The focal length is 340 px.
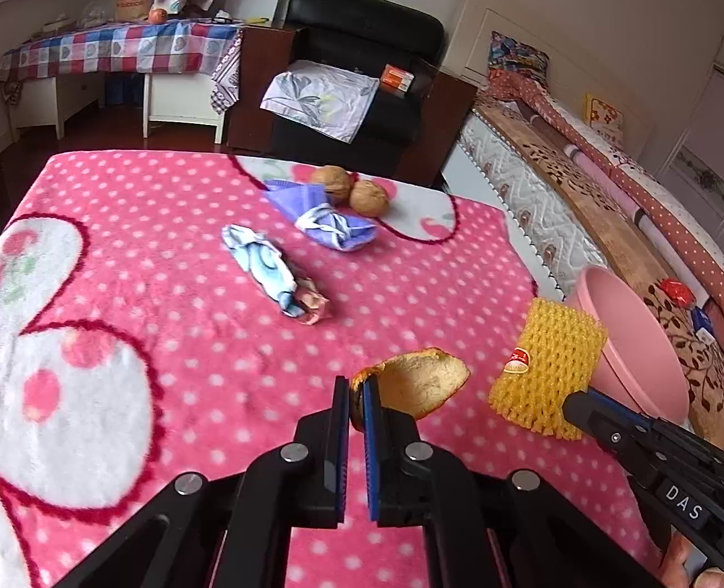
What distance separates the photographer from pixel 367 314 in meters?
0.24

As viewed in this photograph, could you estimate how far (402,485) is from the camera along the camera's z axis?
67 millimetres

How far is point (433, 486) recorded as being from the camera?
6.2cm

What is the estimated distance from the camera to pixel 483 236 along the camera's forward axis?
35.7 cm

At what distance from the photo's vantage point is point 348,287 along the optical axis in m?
0.25

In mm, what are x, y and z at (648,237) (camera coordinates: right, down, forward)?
(799, -161, 698)

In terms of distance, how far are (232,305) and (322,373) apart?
0.07 meters

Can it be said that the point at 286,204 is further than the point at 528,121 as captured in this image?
No

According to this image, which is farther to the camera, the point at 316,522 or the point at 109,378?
the point at 109,378

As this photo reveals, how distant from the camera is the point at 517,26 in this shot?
130.5cm

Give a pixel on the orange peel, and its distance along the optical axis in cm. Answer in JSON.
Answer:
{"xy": [418, 380], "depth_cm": 14.6}

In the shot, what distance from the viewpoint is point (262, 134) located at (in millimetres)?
1215

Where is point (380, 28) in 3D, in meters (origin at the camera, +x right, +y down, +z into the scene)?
(0.097, -1.312, 1.312)

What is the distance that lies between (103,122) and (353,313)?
72.41 inches

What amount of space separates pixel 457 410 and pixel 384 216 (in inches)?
7.61

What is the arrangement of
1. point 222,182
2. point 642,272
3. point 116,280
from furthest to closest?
point 642,272
point 222,182
point 116,280

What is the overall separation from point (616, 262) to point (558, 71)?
1676 mm

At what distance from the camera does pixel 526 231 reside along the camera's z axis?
887 millimetres
